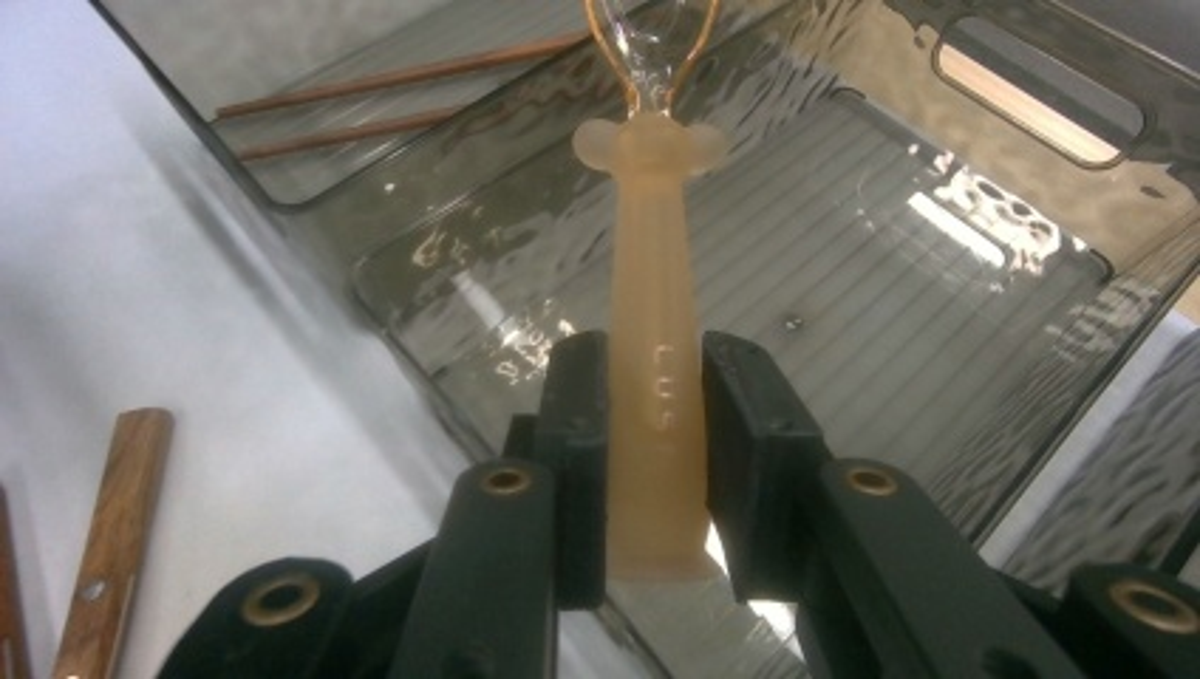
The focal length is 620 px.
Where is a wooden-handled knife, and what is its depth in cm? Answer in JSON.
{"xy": [114, 550], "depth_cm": 19.2}
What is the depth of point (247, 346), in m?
0.24
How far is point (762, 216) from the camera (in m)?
0.27
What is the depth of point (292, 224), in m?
0.18
